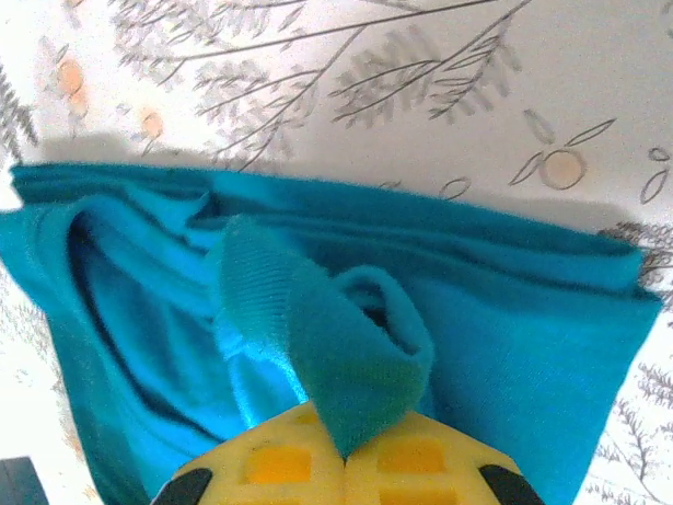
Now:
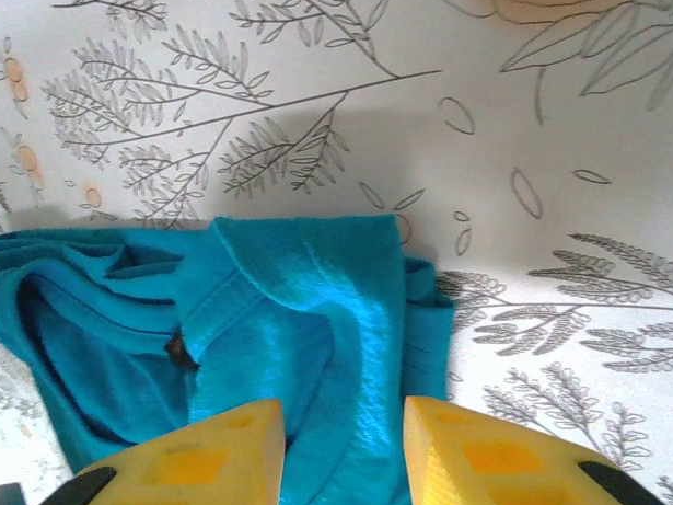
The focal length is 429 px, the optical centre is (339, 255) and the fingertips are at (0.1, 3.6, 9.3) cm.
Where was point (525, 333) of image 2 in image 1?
out of view
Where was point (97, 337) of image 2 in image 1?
[160, 295]
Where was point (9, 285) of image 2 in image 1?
[57, 223]
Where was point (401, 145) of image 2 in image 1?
[594, 63]
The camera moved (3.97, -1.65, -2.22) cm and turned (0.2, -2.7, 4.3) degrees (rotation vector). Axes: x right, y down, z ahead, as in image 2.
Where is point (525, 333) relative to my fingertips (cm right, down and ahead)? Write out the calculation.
In image 1: out of view, so can't triangulate
Estimated depth: about 11.3 cm
Right of the camera = (x - centre x) * depth / focal length = (525 - 339) * 11.3 / 429 = 4.9 cm
Down from the camera = (y - centre y) * depth / focal length = (333 - 255) * 11.3 / 429 = 2.1 cm
Offset = (right, down, depth) - fingertips = (4.9, 2.1, 11.3) - (0.1, 3.6, 9.3) = (4.8, -1.5, 2.0) cm
Is that point where the fingertips would close? no
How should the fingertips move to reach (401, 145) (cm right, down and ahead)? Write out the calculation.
In image 1: (594, 63)
Lens distortion: small
Without the rotation = (594, 63) rotated by (-0.2, 2.7, -4.3) degrees = (606, 39)
Parallax in x = 606 - 401 = 205 px
Pixels from centre = 606 - 339 = 267 px
Depth = (focal length * move right - pixels from centre * move ahead) / parallax = (429 * 3.97 - 267 * (-2.22)) / 205 = (1703.13 - (-592.74)) / 205 = 2295.87 / 205 = 11.2 cm
Right of the camera = (x - centre x) * depth / focal length = (401 - 339) * 11.2 / 429 = 1.6 cm
Down from the camera = (y - centre y) * depth / focal length = (145 - 255) * 11.2 / 429 = -2.9 cm
Offset = (right, down, depth) - fingertips = (1.6, -2.9, 11.2) - (0.1, 3.6, 9.3) = (1.5, -6.5, 1.9) cm
Is that point where the fingertips would close? no
